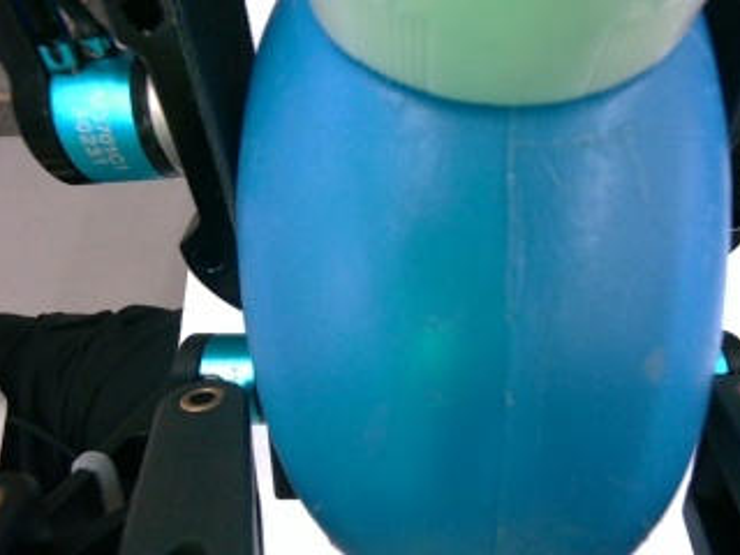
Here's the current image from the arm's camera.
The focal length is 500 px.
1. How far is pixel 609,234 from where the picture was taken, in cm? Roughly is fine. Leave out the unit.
4
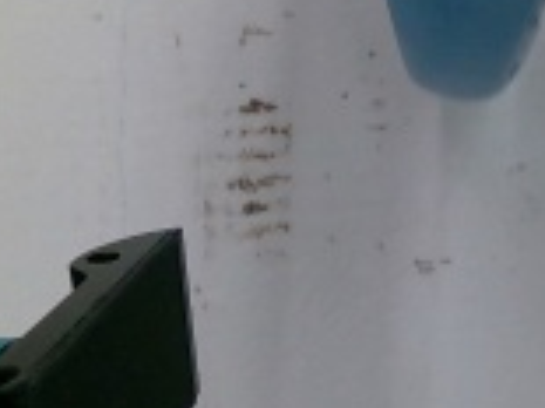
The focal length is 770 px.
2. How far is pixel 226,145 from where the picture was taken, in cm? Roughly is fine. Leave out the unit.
36
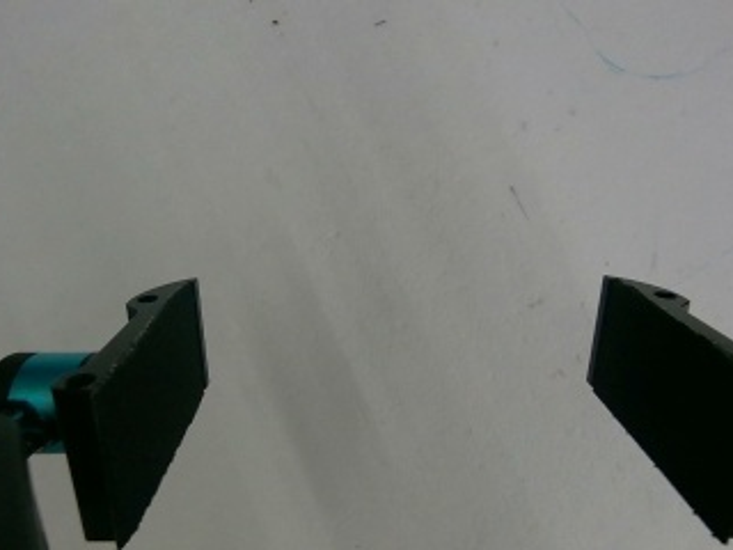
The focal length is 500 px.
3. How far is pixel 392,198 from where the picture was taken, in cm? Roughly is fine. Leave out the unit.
19
